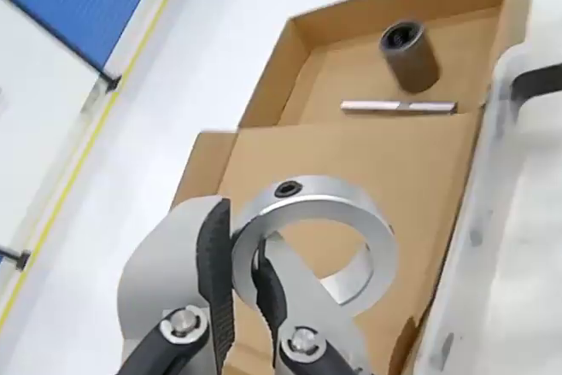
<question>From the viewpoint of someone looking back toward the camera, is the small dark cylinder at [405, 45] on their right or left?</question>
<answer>Left</answer>
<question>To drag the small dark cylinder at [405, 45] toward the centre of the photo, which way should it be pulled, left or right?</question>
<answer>Left</answer>
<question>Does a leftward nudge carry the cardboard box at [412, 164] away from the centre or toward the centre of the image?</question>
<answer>Toward the centre</answer>
